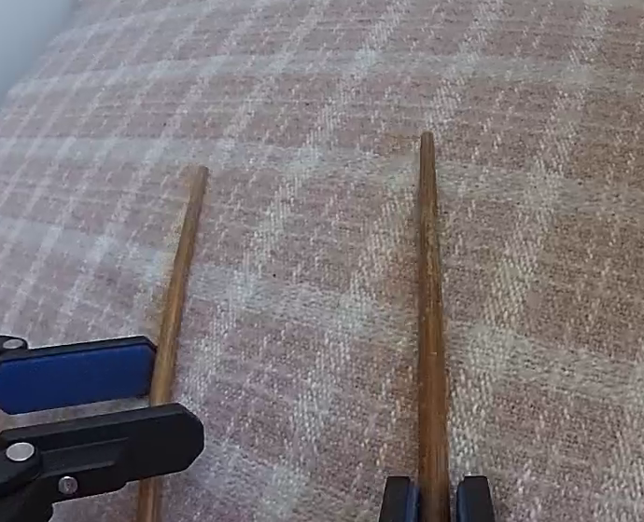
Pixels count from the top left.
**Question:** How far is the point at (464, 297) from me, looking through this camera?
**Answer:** 14.0 cm

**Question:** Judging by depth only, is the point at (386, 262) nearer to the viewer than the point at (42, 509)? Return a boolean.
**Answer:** false

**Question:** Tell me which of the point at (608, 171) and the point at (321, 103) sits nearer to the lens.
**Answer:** the point at (608, 171)

